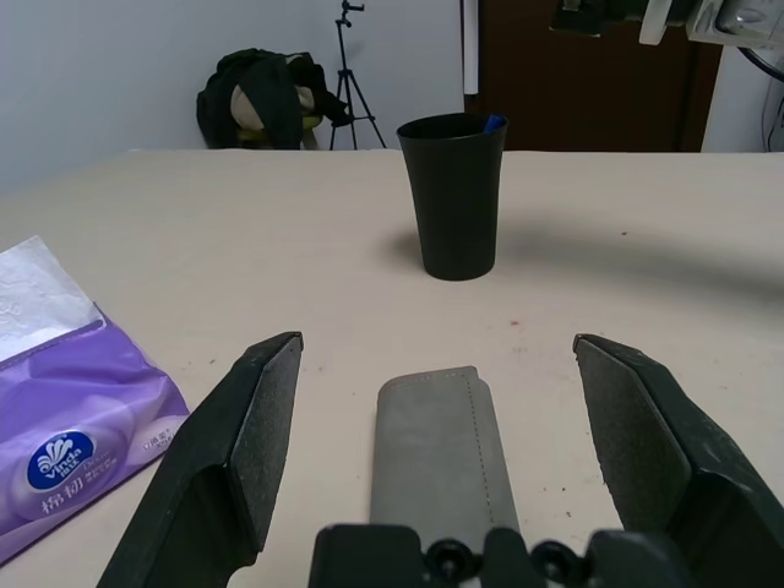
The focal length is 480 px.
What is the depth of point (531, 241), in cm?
42.6
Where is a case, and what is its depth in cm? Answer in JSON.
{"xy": [440, 453], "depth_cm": 20.4}
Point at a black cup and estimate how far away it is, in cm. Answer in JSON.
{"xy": [456, 196], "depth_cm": 34.1}
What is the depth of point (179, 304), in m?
0.407
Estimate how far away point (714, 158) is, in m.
0.545
